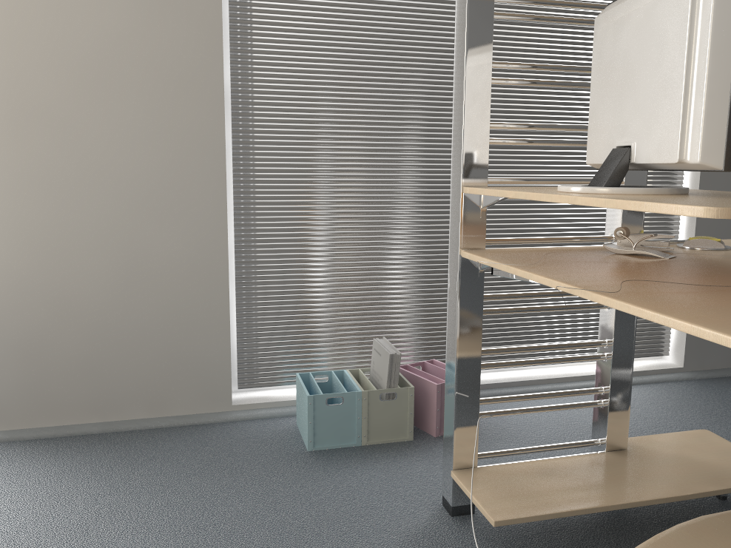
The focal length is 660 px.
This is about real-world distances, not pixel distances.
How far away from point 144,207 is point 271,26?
0.79 meters

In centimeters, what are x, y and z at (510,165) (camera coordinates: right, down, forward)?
(59, -44, 267)

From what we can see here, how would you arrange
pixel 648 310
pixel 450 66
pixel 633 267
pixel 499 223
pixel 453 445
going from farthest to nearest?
1. pixel 499 223
2. pixel 450 66
3. pixel 453 445
4. pixel 633 267
5. pixel 648 310

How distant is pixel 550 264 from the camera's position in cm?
141

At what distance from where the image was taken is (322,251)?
2516 mm

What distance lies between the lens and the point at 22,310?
7.27ft

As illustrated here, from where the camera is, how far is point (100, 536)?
1.68 meters

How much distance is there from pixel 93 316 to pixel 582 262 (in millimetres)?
1658

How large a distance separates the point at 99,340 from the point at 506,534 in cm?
149

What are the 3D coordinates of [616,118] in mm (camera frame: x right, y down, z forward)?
(513, -318, 1336)

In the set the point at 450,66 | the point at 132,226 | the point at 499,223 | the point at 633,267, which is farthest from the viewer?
the point at 499,223

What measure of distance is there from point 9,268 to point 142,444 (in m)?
0.73

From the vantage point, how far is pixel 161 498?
187 centimetres

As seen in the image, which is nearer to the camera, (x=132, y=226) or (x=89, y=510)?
(x=89, y=510)

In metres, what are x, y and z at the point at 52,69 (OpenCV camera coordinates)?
(-1.01, -0.66, 2.12)

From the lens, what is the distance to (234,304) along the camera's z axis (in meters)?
2.54

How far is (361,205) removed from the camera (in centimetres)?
253

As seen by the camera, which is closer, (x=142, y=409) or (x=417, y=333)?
(x=142, y=409)

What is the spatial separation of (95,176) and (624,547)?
6.36 feet

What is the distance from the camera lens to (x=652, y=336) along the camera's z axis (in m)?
2.97

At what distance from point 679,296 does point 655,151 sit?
28cm

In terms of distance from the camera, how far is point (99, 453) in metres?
2.16

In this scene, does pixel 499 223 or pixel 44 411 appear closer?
pixel 44 411
